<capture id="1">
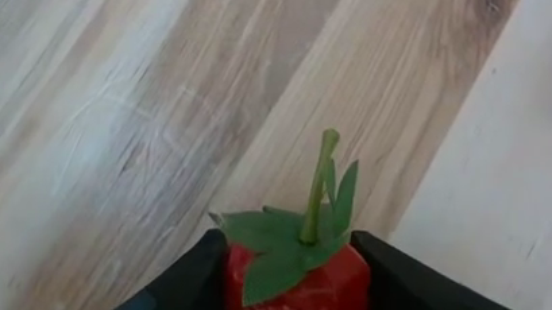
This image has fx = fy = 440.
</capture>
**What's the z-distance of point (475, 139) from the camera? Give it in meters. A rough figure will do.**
0.12

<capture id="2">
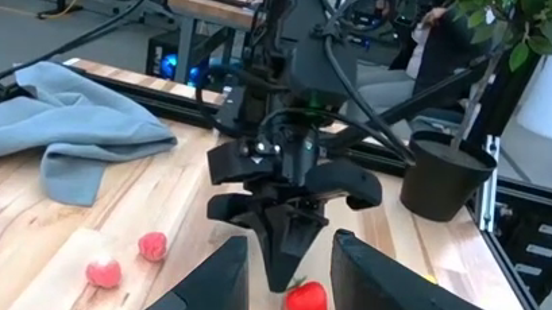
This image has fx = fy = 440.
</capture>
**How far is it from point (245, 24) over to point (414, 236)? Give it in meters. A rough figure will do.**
1.53

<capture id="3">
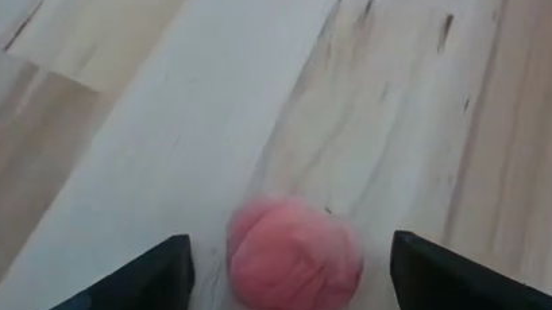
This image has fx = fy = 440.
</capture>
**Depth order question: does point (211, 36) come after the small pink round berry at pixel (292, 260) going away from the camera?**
yes

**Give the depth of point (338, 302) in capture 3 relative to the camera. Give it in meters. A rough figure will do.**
0.09

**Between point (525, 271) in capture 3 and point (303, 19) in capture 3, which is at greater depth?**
point (303, 19) in capture 3

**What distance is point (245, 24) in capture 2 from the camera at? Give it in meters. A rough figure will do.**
1.93

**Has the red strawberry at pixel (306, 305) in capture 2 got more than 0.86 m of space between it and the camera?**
no

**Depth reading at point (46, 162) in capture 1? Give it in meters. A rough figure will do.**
0.10

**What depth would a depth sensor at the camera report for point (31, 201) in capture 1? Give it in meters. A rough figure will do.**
0.10

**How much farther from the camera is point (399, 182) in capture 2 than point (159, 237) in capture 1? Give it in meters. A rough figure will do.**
0.63

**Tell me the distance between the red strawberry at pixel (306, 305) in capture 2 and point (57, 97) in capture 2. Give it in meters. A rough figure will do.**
0.51

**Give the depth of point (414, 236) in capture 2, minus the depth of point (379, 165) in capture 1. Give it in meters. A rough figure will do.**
0.48

